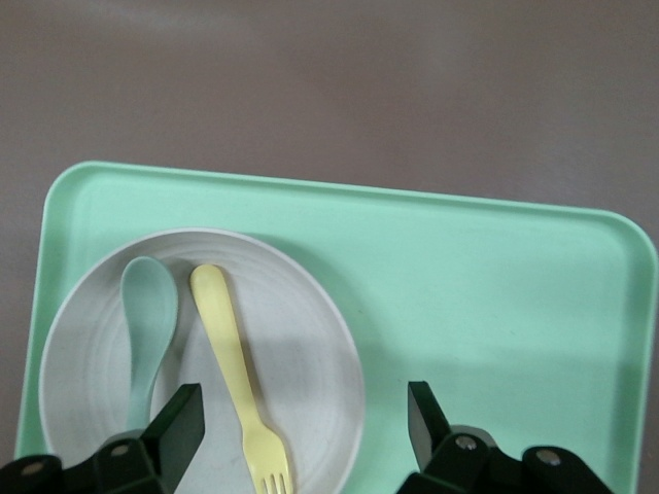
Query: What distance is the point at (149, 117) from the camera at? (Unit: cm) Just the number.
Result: 26.8
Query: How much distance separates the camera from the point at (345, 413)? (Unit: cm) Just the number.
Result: 23.7
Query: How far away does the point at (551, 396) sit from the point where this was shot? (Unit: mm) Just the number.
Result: 235
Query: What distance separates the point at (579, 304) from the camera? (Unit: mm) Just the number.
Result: 235
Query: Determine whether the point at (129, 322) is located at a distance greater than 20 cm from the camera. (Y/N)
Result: Y
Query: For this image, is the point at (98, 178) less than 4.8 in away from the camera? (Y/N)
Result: N
